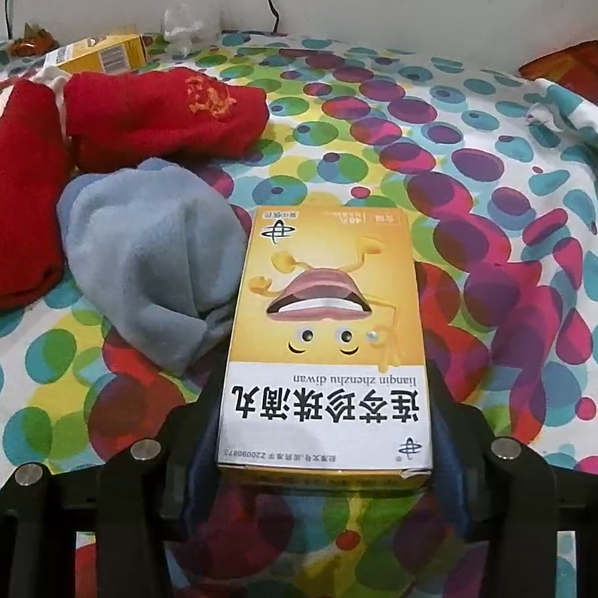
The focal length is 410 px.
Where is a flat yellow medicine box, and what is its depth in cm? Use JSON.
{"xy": [327, 346], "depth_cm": 10.3}
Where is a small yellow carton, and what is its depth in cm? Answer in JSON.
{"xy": [102, 55], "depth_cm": 25.6}
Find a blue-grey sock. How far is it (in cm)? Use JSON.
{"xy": [153, 266], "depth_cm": 10.8}
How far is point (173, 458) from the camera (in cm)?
7.3
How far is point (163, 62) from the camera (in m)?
0.28
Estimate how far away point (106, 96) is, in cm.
16.7
